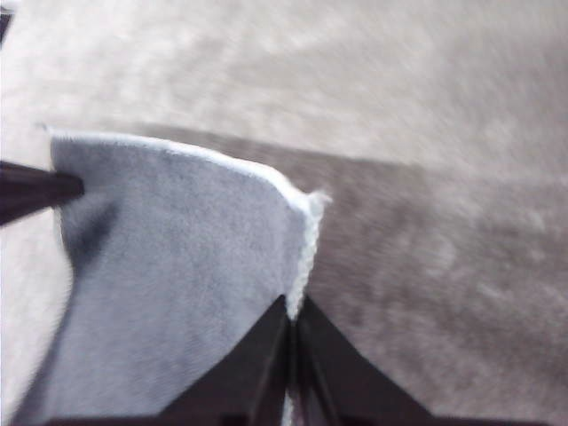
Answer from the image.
the spot at pixel (414, 240) vs the spot at pixel (164, 117) closest - The spot at pixel (414, 240)
measured depth of the spot at pixel (403, 176) - 6.1 inches
Euclidean distance the spot at pixel (164, 117) to the spot at pixel (400, 303) - 8.3 inches
range to the spot at pixel (490, 178) - 5.3 inches
the spot at pixel (400, 303) range from camera - 5.6 inches
measured depth of the spot at pixel (499, 261) - 5.0 inches
